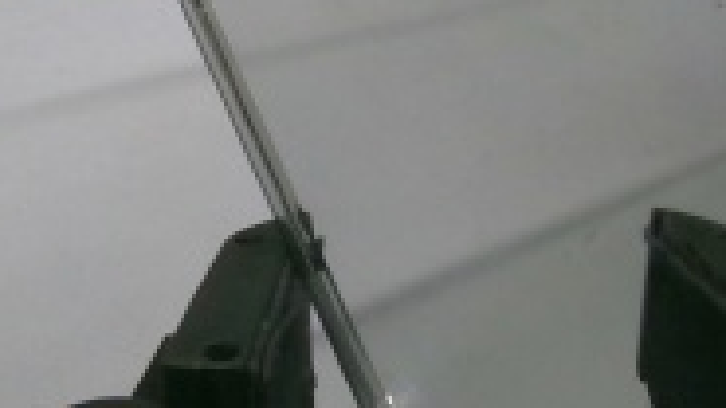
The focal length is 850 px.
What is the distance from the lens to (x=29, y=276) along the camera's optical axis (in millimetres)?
177

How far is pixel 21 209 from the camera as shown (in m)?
0.190

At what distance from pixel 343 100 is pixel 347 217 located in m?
0.016

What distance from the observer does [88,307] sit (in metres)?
0.173

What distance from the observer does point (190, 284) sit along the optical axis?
0.599 feet

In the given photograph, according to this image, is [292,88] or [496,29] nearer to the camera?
[292,88]

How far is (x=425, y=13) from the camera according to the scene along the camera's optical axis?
0.124 metres

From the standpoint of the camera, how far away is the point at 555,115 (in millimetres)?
129

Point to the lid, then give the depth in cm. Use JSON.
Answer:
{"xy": [578, 60], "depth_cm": 13.9}

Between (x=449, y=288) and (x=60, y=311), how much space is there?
0.328 ft

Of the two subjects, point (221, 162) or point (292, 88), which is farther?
point (221, 162)

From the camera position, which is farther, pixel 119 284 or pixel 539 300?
pixel 119 284

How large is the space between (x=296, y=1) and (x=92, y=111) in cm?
12.4

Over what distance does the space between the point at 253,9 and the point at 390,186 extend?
2.8 cm

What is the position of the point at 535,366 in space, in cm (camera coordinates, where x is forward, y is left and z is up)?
(10.3, -2.1, -2.0)

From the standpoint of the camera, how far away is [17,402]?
0.155m

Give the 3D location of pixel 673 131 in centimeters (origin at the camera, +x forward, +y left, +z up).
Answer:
(14.4, -5.3, 1.2)

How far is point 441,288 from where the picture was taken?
10.2 cm
